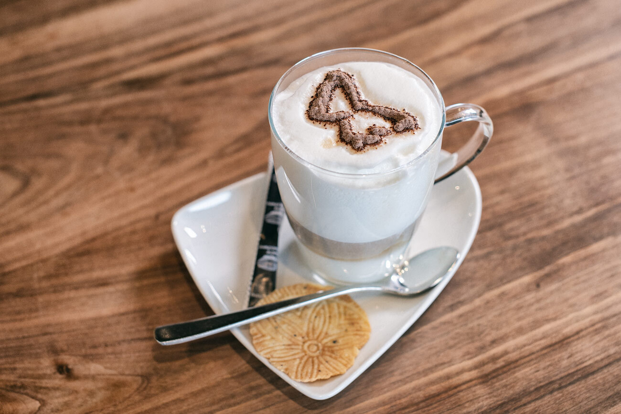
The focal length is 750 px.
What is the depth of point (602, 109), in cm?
47.2
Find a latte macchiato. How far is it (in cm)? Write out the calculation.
Position in the image: (355, 159)
Endpoints: (353, 280), (355, 53)
Size in pixels = √((355 - 353)² + (280 - 53)²) = 227 px
Actual size ≈ 10.7 cm
Distance from the camera = focal length × actual size / size in pixels = 750 × 10.7 / 227 = 35.4 cm
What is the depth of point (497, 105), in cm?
48.1
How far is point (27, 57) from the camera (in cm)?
53.2
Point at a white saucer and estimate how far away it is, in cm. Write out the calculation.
Position in the image: (234, 257)
Endpoints: (184, 259), (460, 262)
Size in pixels = √((460 - 184)² + (262 - 259)²) = 276 px
Actual size ≈ 15.1 cm
Distance from the camera = focal length × actual size / size in pixels = 750 × 15.1 / 276 = 41.0 cm
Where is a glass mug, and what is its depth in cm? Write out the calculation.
Position in the image: (363, 202)
Endpoints: (315, 273), (426, 76)
Size in pixels = √((426 - 315)² + (273 - 76)²) = 226 px
Actual size ≈ 11.0 cm
Distance from the camera = focal length × actual size / size in pixels = 750 × 11.0 / 226 = 36.5 cm
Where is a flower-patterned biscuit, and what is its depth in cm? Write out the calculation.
Position in the image: (311, 334)
Endpoints: (252, 337), (369, 332)
Size in pixels = √((369 - 252)² + (337 - 332)²) = 117 px
Actual size ≈ 5.8 cm
Distance from the camera = focal length × actual size / size in pixels = 750 × 5.8 / 117 = 37.2 cm
